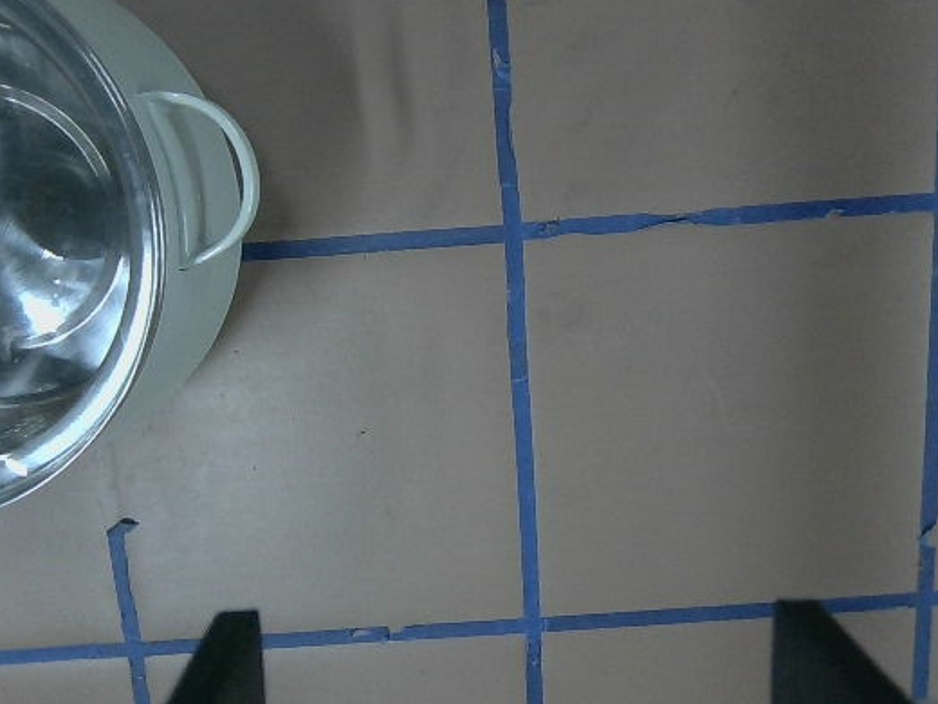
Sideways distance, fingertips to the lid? left: 23 cm
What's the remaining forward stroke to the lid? ~27 cm
